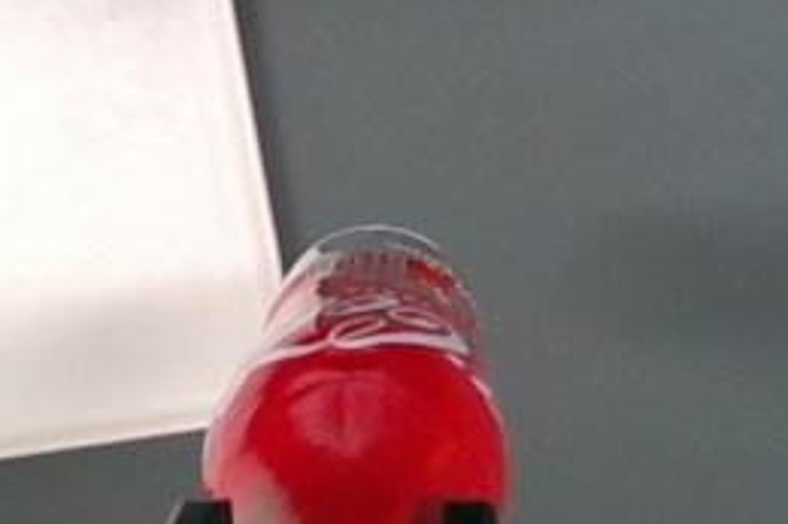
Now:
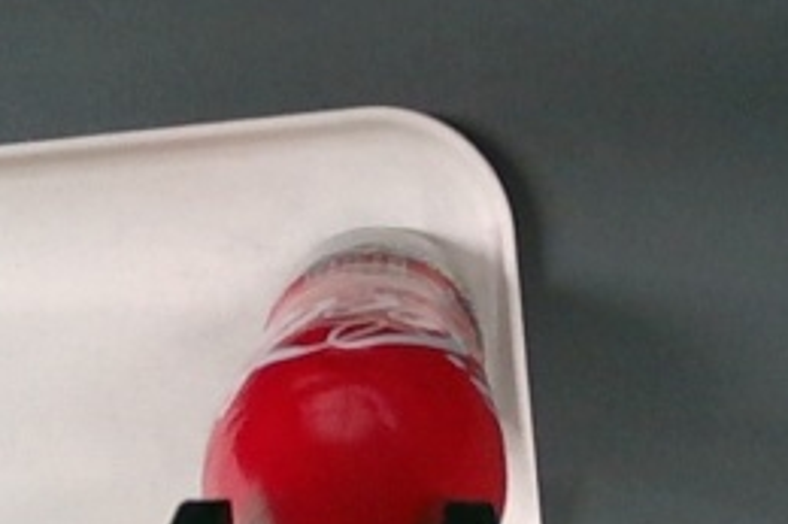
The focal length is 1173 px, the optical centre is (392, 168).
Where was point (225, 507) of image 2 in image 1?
on the gripper
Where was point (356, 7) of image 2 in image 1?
out of view
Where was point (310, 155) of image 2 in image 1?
out of view
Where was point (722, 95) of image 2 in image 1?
out of view
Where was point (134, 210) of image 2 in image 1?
out of view
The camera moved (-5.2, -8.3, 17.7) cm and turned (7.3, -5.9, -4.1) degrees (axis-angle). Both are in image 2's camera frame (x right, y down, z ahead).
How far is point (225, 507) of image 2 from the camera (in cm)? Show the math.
Match in image 1: it moves with the camera, so can't triangulate
Depth by eye ≈ 14.9 cm
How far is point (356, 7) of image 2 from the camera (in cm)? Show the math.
Match in image 1: out of view, so can't triangulate
Depth by eye ≈ 31.1 cm
